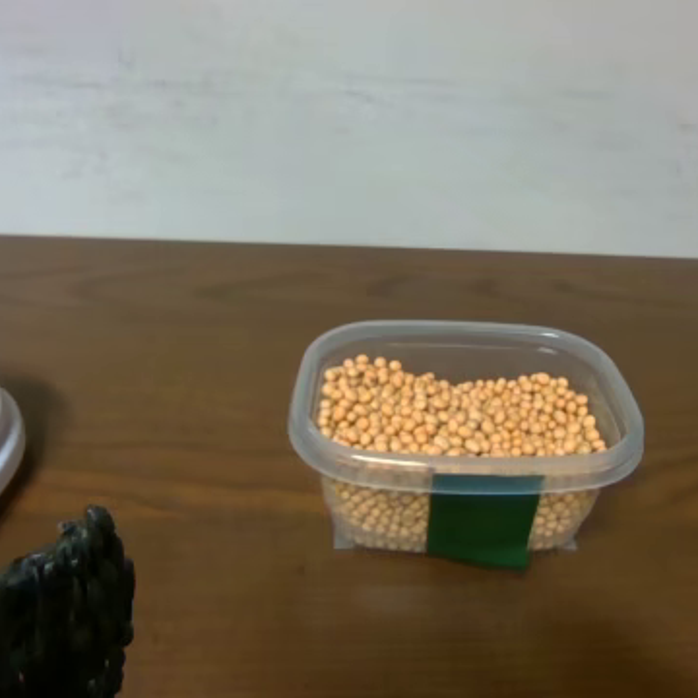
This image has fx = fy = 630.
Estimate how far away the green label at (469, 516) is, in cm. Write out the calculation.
Physical size: about 4.5 cm
Edges: (431, 513), (531, 523)
Apparent size = sqrt((531 - 431)^2 + (523 - 513)^2) = 100 px
Depth = focal length * physical size / apparent size = 630 * 4.5 / 100 = 28.4 cm
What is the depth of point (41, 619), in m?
0.074
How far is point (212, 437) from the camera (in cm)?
37.2
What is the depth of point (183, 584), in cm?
28.5
